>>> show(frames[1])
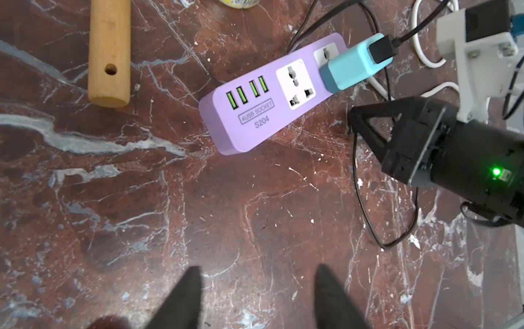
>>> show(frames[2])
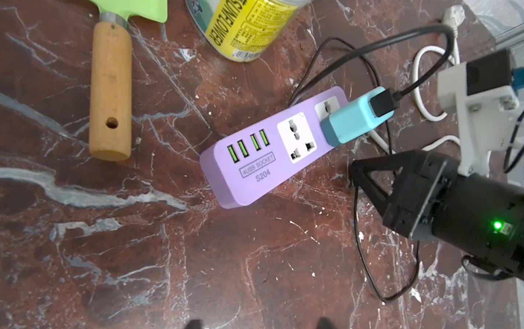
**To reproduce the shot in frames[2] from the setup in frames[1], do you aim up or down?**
up

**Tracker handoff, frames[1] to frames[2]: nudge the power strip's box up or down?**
down

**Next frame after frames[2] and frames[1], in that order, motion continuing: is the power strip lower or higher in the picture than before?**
higher

